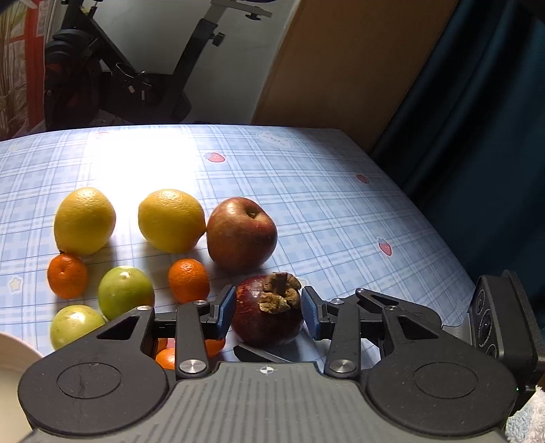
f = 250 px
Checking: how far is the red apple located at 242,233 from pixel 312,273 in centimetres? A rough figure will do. 10 centimeters.
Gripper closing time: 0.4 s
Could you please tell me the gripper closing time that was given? The gripper closing time is 0.4 s.
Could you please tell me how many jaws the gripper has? Two jaws
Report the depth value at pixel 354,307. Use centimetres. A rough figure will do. 10 centimeters.
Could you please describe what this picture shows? A black gripper reaches toward a dark purple fruit on a table with a blue and white checked cloth, with other colourful fruits nearby and an exercise bike in the background.
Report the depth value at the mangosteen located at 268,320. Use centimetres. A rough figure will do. 15 centimeters.
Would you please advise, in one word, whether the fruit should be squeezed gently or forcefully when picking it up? Gently
